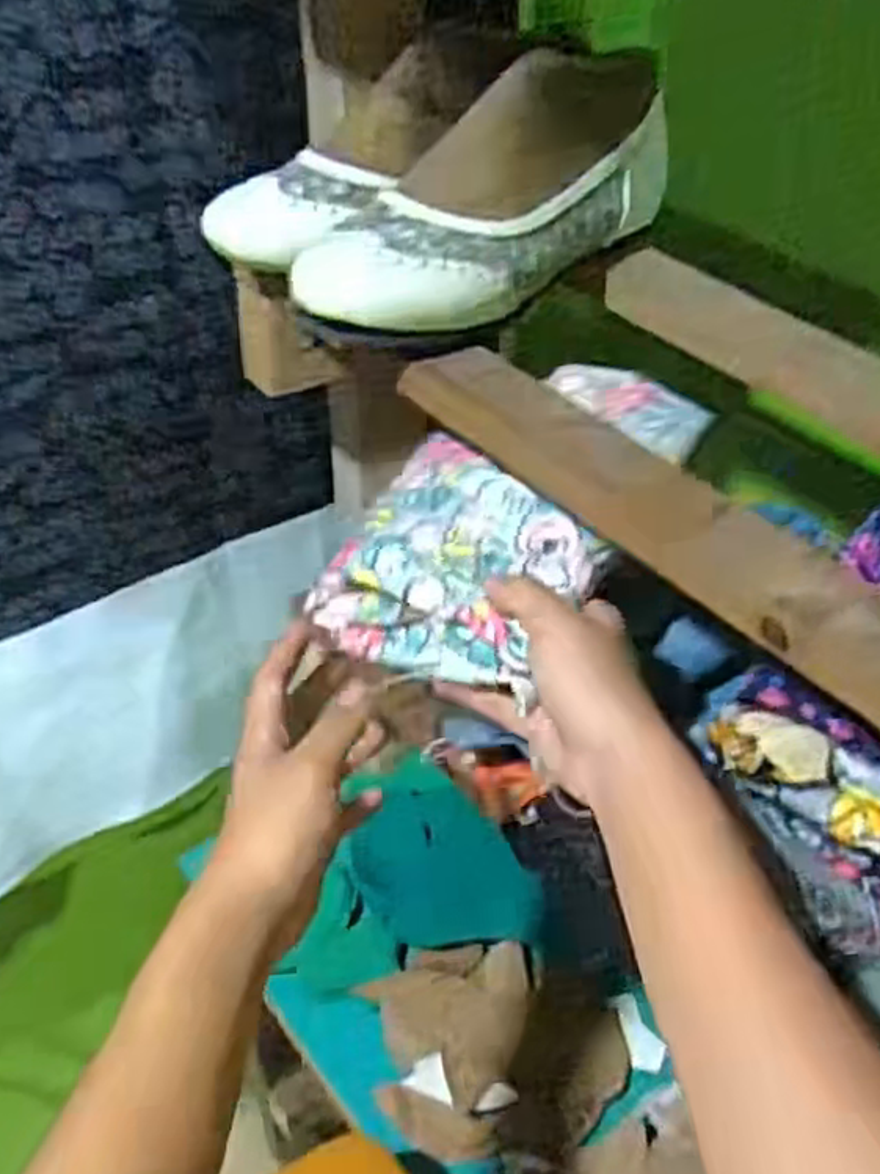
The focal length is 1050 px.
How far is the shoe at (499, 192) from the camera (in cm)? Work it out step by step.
Edge pixels: (344, 327), (648, 52)
Physical size across the view ≈ 19.5 cm
Apparent size = √((648 − 344)² + (327 − 52)²) = 410 px
Distance = focal length × physical size / apparent size = 1050 × 19.5 / 410 = 49.9 cm
